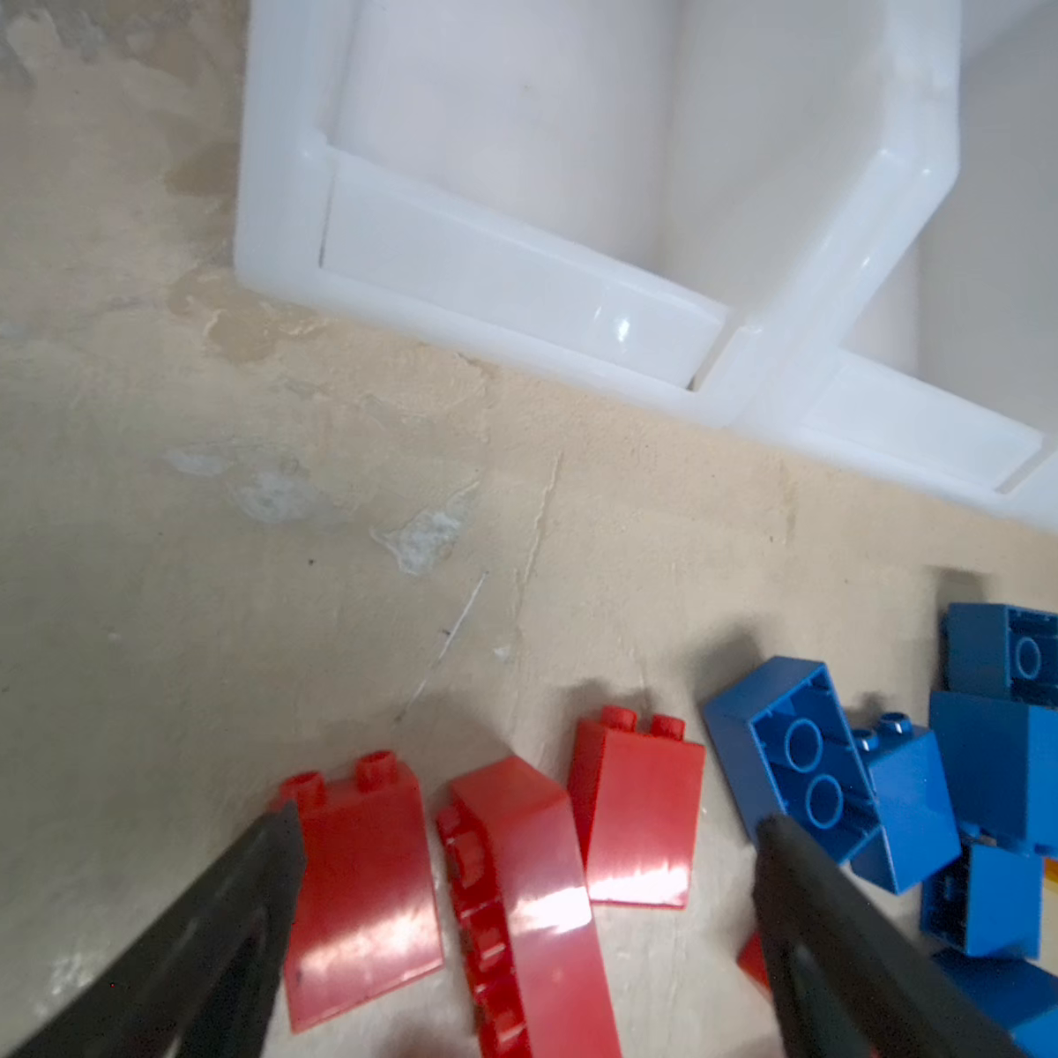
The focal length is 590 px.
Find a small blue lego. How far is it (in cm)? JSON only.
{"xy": [985, 894], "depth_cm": 19.7}
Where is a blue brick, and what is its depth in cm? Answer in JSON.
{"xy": [1002, 641], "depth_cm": 20.2}
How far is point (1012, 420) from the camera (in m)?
0.177
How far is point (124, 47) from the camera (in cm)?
13.9
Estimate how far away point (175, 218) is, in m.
0.139
